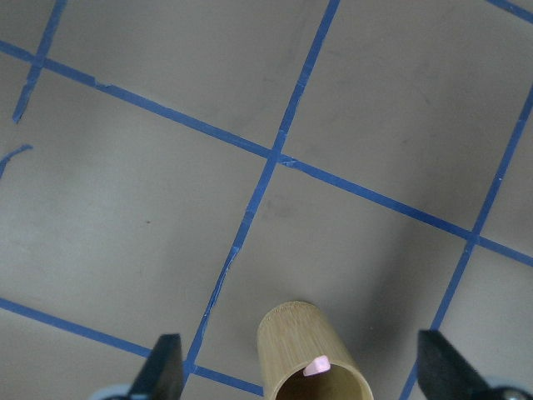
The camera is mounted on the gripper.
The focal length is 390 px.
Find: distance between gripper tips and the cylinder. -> 18.5 centimeters
